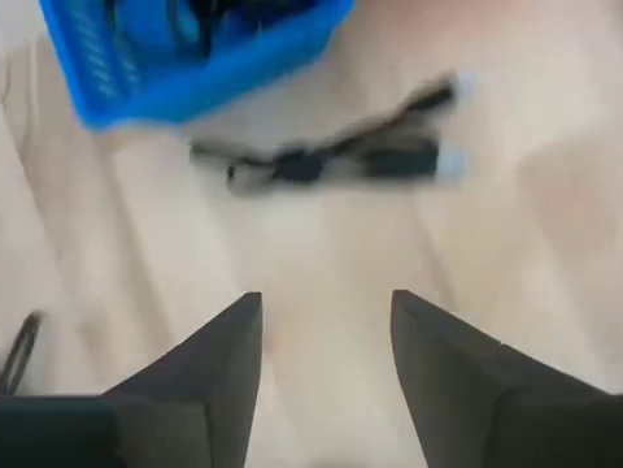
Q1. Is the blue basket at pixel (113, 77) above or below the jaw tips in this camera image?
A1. above

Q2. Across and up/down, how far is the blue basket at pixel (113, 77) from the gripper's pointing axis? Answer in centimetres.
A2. 8.9cm to the left, 5.7cm up

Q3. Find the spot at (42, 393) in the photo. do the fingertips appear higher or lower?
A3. higher

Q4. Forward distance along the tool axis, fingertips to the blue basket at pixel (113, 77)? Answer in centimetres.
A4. 10.3cm

